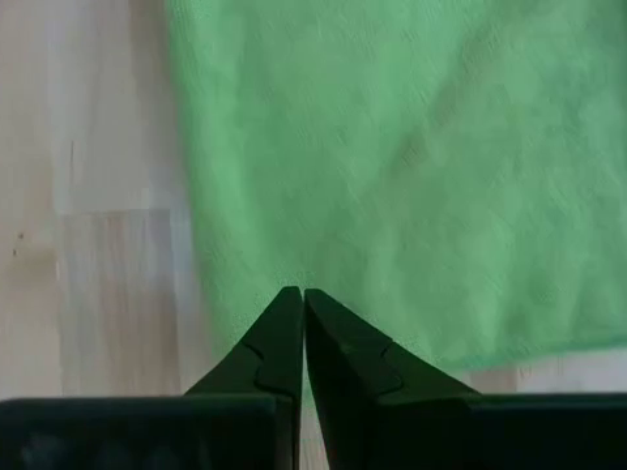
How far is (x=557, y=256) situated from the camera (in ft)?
0.602

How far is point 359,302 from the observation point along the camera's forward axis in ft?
0.554

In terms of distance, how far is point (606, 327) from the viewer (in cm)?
18.5

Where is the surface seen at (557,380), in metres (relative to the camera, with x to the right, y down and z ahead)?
(0.098, 0.059, 0.181)

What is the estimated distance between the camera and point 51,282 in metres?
0.149

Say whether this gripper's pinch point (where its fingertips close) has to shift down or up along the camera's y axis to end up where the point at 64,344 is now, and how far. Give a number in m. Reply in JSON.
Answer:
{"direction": "down", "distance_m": 0.022}

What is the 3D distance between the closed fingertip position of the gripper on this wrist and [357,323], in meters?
0.028

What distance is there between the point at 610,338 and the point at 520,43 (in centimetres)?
12.8

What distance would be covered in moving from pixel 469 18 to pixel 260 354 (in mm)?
173

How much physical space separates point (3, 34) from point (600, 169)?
0.246 meters

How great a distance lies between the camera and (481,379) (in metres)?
0.175

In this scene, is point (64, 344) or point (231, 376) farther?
point (64, 344)

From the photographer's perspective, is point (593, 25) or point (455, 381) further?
point (593, 25)

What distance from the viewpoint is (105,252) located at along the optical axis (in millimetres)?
154

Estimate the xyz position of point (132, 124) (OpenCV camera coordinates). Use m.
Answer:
(-0.070, -0.043, 0.158)

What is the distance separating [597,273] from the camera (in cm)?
18.6

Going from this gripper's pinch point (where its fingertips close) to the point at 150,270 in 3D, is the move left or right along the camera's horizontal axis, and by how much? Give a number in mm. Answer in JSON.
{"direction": "left", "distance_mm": 62}

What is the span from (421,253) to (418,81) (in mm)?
70

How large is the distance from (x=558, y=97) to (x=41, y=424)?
21.2cm

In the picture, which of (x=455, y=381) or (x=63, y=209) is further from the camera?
(x=63, y=209)

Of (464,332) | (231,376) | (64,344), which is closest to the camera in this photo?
(231,376)

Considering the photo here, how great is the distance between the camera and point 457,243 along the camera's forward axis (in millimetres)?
177

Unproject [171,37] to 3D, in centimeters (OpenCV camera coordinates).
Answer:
(-5.6, -7.8, 16.2)

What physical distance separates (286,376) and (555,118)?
0.177 meters

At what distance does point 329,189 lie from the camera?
0.556 ft

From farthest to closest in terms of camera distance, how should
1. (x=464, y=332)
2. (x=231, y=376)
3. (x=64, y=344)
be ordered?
1. (x=464, y=332)
2. (x=64, y=344)
3. (x=231, y=376)

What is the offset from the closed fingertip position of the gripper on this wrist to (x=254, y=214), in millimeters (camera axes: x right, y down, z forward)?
(-23, -26, 54)
